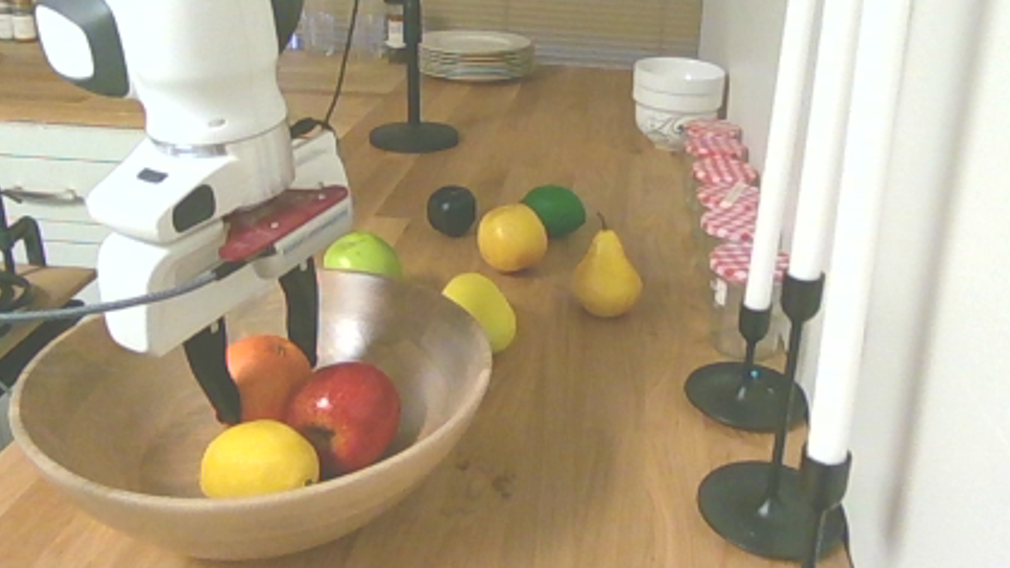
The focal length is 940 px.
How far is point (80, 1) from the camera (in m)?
0.564
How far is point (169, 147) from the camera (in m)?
0.573
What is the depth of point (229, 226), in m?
0.615
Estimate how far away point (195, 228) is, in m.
0.575
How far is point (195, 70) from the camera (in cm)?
55.0
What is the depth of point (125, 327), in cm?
56.8
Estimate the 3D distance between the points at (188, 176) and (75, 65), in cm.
10.6
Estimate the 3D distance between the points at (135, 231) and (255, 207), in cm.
8.2
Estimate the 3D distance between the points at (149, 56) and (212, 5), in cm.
4.9
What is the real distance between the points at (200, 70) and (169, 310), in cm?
15.2
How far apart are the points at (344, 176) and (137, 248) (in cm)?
17.8
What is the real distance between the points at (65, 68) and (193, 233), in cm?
13.8
